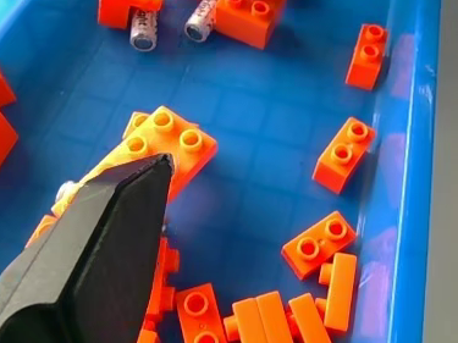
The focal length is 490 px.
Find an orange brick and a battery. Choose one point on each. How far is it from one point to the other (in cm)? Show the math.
Orange brick: pixel (336, 164), depth ≈ 21.7 cm
Battery: pixel (200, 23), depth ≈ 25.5 cm
Gap in the image plane ≈ 10.0 cm
Depth gap = 25.5 - 21.7 = 3.8 cm
Total distance = √(gap in the image plane² + depth gap²) = √(10.0² + 3.8²) = 10.7 cm
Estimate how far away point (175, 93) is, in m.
0.247
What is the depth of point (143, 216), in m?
0.085
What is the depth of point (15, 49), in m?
0.244
